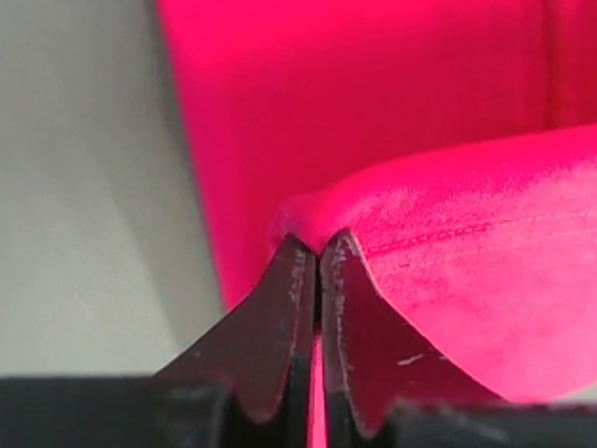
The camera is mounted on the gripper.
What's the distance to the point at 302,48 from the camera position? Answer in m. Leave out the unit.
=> 0.205
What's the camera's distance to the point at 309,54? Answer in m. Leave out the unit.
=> 0.207
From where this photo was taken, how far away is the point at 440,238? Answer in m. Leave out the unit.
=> 0.160
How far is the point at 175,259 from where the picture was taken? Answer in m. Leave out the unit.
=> 0.215
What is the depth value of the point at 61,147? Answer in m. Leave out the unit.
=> 0.189
